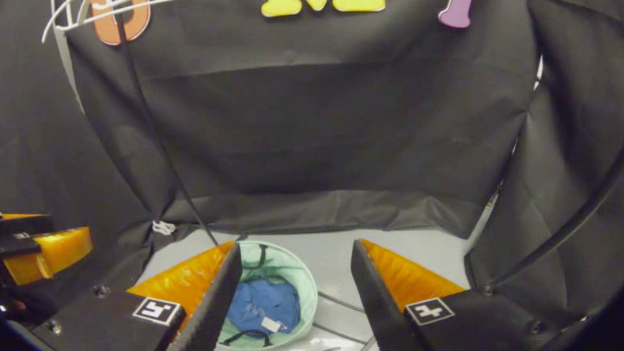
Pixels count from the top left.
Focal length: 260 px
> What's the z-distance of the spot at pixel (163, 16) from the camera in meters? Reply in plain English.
Somewhere near 0.512 m.
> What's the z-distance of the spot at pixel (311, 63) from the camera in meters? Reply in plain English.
Somewhere near 0.674 m.
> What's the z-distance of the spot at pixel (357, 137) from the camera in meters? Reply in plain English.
Somewhere near 0.904 m.
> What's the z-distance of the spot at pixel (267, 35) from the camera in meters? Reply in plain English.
Somewhere near 0.602 m.
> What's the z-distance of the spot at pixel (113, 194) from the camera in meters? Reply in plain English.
Somewhere near 0.829 m.
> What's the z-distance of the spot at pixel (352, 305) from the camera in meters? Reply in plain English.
Somewhere near 0.878 m.
